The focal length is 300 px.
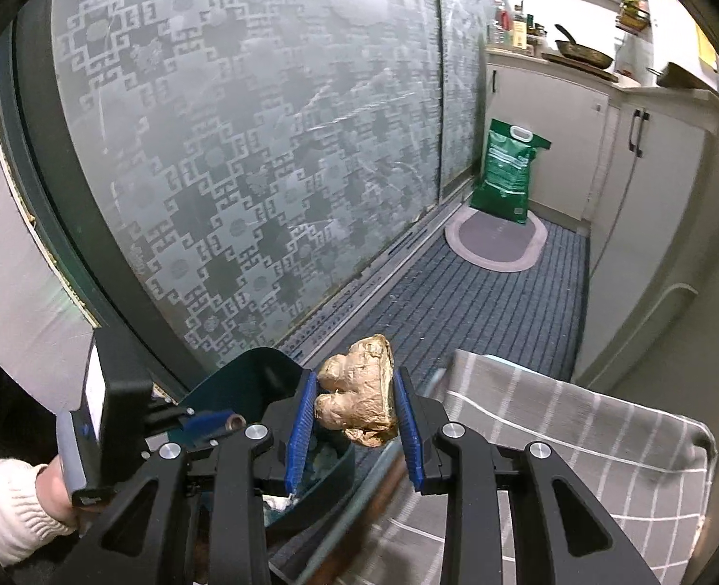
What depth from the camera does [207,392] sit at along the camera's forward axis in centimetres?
37.9

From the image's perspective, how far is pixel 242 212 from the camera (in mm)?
407

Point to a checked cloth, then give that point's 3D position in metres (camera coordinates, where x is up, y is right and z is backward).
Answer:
(571, 446), at (-0.098, 0.138, -0.133)

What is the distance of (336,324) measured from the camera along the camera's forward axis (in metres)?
0.736

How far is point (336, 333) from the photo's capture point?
0.743m

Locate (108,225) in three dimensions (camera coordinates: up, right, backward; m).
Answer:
(0.081, -0.293, -0.243)

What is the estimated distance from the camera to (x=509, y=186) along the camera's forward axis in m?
1.057

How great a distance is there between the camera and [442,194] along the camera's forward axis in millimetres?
1000

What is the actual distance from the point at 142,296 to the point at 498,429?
16.33 inches

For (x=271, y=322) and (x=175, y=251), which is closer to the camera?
(x=175, y=251)

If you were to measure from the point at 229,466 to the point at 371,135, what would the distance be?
637 millimetres

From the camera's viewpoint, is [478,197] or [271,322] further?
[478,197]

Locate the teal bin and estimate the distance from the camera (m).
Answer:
(245, 383), 0.432 m

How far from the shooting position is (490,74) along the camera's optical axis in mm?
883

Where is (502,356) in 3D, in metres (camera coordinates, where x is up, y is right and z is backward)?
(-0.163, 0.372, -0.687)

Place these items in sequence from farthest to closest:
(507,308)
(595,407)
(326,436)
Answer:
1. (507,308)
2. (326,436)
3. (595,407)

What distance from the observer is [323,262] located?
61.7 cm

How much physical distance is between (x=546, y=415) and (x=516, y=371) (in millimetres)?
37

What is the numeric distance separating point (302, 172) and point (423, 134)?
0.454 meters
